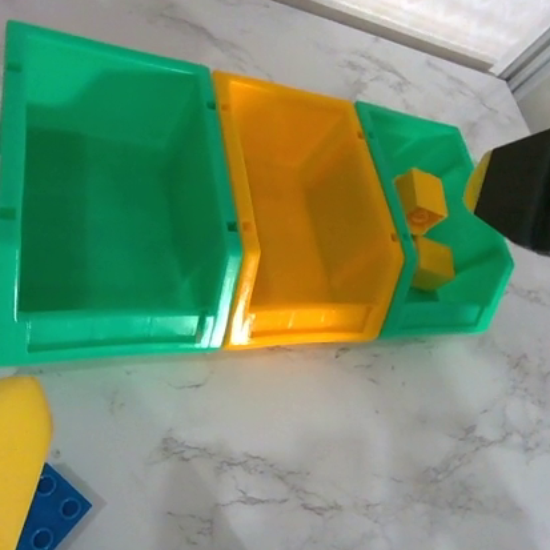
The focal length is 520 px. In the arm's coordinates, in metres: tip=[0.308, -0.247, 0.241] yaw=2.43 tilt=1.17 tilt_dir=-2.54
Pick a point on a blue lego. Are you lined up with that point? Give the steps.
Blue lego: pixel (59, 508)
Spot straight below the gripper: (84, 513)
Error right in the picture ≈ -0.011 m
Error up in the picture ≈ 0.001 m
Picture right, in the arm's axes = (cos(yaw), sin(yaw)) = (cos(2.43), sin(2.43)) = (-0.757, 0.653)
Picture up, in the arm's axes = (-sin(yaw), cos(yaw)) = (-0.653, -0.757)
Move = error right × picture right + error up × picture up = -0.011 × (-0.757, 0.653) + 0.001 × (-0.653, -0.757) = (0.008, -0.008) m
Target = tip + move = (0.308, -0.247) + (0.008, -0.008) = (0.316, -0.255) m
Distance to move = √(0.008² + (-0.008)²) = 0.011 m
Lined up (within 0.02 m)? 0.011 < 0.02, so yes
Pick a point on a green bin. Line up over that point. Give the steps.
Green bin: pixel (117, 245)
Spot straight below the gripper: (84, 513)
Error right in the picture ≈ -0.013 m (measured in the arm's xy plane; from this camera angle, the point appears right of the landing spot)
Error up in the picture ≈ 0.158 m
Picture right, in the arm's axes = (cos(yaw), sin(yaw)) = (cos(2.43), sin(2.43)) = (-0.757, 0.653)
Picture up, in the arm's axes = (-sin(yaw), cos(yaw)) = (-0.653, -0.757)
Move = error right × picture right + error up × picture up = -0.013 × (-0.757, 0.653) + 0.158 × (-0.653, -0.757) = (-0.093, -0.128) m
Target = tip + move = (0.308, -0.247) + (-0.093, -0.128) = (0.215, -0.375) m
Distance to move = √((-0.093)² + (-0.128)²) = 0.158 m
Lined up before the move (within 0.02 m)? 0.158 ≥ 0.02, so no
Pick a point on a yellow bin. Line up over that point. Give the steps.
Yellow bin: pixel (322, 263)
Spot straight below the gripper: (84, 513)
Error right in the picture ≈ 0.141 m
Error up in the picture ≈ 0.192 m
Picture right, in the arm's axes = (cos(yaw), sin(yaw)) = (cos(2.43), sin(2.43)) = (-0.757, 0.653)
Picture up, in the arm's axes = (-sin(yaw), cos(yaw)) = (-0.653, -0.757)
Move = error right × picture right + error up × picture up = 0.141 × (-0.757, 0.653) + 0.192 × (-0.653, -0.757) = (-0.232, -0.053) m
Target = tip + move = (0.308, -0.247) + (-0.232, -0.053) = (0.076, -0.300) m
Distance to move = √((-0.232)² + (-0.053)²) = 0.238 m
Lined up before the move (within 0.02 m)? 0.238 ≥ 0.02, so no
